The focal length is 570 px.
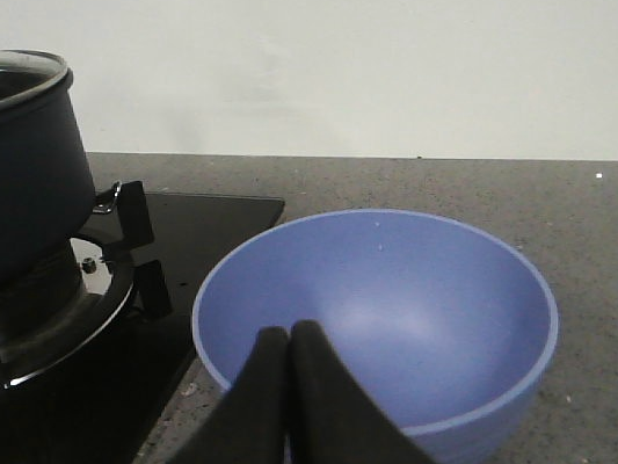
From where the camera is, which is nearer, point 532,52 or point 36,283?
point 36,283

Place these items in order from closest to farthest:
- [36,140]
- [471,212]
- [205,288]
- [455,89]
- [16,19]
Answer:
[205,288] → [36,140] → [471,212] → [455,89] → [16,19]

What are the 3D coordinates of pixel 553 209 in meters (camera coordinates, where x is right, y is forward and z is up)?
(0.184, 0.436, 0.017)

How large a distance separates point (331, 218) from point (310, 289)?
40 millimetres

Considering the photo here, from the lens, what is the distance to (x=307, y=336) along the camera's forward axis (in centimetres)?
10.5

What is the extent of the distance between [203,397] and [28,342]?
111 millimetres

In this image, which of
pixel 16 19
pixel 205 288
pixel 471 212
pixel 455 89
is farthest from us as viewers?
pixel 16 19

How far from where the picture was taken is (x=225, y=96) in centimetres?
55.3

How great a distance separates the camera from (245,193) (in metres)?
0.505

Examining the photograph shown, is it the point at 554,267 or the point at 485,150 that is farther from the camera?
the point at 485,150

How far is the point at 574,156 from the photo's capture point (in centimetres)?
50.2

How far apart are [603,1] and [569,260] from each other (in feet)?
0.690

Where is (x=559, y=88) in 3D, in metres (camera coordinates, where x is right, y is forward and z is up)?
(0.208, 0.477, 0.119)

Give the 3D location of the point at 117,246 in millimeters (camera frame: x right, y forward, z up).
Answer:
(-135, 398, -10)

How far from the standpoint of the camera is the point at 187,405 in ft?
0.967

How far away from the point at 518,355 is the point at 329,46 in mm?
342

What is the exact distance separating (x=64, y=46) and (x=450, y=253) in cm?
46.6

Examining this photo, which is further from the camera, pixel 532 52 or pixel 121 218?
pixel 532 52

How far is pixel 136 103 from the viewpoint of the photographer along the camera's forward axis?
0.581 m

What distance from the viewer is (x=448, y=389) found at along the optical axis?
276mm

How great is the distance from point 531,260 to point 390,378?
0.153m

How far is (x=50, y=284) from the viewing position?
13.46 inches

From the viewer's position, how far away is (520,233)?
412 mm
